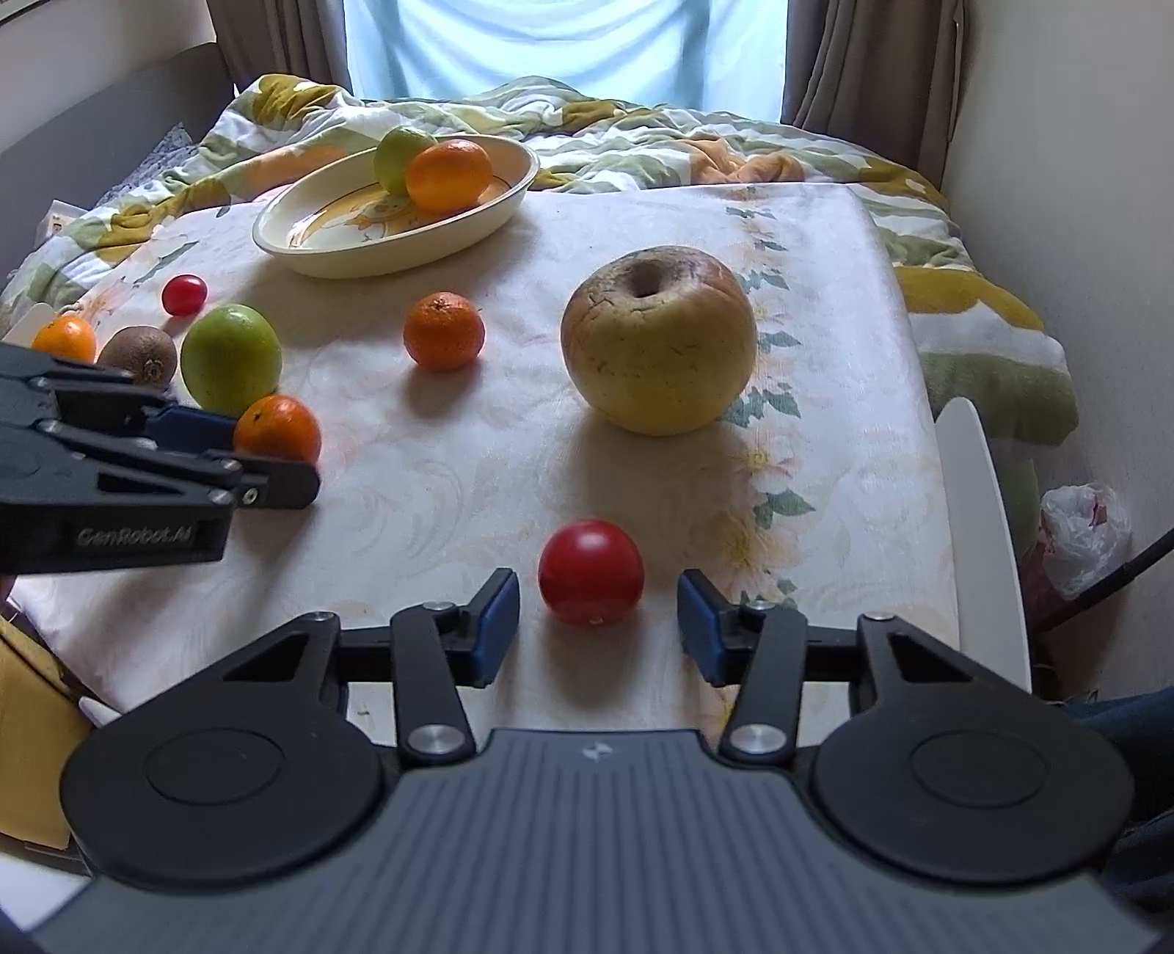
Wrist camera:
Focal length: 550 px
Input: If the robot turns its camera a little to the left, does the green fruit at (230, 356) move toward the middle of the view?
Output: yes
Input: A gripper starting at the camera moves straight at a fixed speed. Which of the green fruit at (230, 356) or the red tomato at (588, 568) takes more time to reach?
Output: the green fruit
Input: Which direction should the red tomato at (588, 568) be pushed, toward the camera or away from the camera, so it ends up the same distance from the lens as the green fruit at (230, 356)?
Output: away from the camera
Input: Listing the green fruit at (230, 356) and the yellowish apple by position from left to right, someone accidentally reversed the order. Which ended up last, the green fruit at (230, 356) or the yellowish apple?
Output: the green fruit
